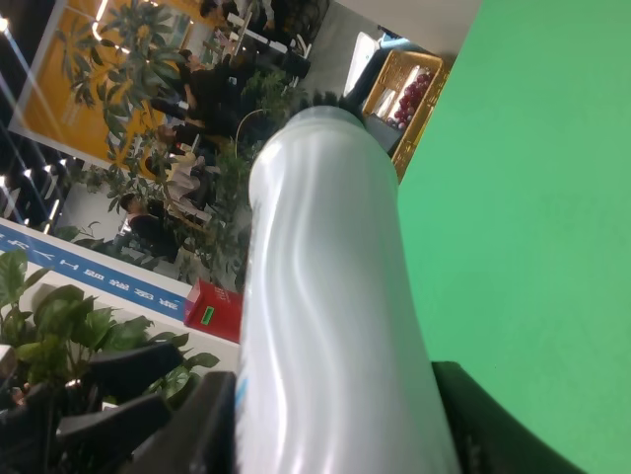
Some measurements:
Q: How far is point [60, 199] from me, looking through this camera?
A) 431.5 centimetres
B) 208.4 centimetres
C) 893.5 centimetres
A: A)
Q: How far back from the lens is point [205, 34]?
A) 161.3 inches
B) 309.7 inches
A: A)
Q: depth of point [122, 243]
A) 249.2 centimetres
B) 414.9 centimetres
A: B)
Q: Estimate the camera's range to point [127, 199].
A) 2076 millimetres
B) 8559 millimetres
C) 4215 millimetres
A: C)
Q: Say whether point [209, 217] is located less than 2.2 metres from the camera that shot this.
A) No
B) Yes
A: A)
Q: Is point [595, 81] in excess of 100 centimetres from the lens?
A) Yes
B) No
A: B)
